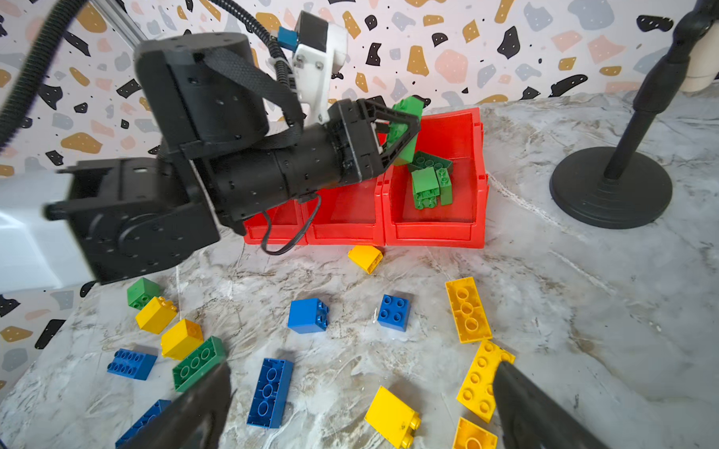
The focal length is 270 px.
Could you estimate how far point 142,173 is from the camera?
0.190m

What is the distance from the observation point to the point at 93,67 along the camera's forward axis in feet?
1.931

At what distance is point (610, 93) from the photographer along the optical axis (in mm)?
406

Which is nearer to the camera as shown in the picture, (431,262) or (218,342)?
(431,262)

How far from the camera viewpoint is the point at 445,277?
335mm

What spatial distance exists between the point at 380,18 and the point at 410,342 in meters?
0.484

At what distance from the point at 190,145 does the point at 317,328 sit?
0.244 m

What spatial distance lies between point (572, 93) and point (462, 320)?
42.3 centimetres

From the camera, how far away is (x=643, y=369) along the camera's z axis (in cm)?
23.3

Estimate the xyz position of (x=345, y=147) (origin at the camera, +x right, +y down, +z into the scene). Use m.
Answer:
(-0.013, -0.064, 0.235)

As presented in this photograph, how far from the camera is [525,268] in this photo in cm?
31.0

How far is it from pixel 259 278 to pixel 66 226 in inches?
11.44

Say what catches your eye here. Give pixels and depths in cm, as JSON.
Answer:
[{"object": "table", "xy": [606, 318], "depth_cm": 26.1}, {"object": "green brick", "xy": [407, 108], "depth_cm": 28.5}, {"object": "end bin", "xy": [434, 236], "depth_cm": 33.1}]

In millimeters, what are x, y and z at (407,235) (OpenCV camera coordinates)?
(62, 13, 342)

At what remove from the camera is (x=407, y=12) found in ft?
1.434

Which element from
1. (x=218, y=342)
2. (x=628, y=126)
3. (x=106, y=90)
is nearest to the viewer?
(x=628, y=126)

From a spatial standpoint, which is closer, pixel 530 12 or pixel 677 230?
pixel 677 230

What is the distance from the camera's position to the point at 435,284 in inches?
13.16
